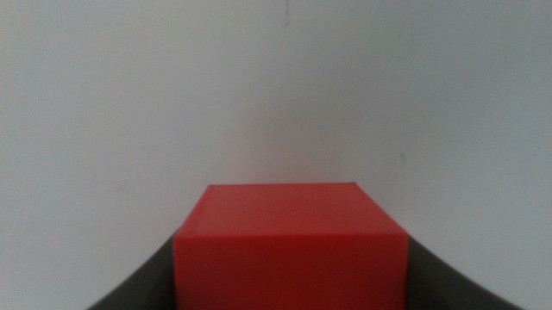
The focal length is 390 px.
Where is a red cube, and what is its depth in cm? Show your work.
Position in the image: (288, 246)
Endpoints: (173, 246), (406, 246)
Size in pixels = 406 − 173 = 233 px
Physical size ≈ 5.6 cm
Depth = focal length × physical size / size in pixels = 390 × 5.6 / 233 = 9.4 cm
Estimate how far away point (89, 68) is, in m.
0.152
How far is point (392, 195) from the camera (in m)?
0.160
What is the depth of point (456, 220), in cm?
16.2
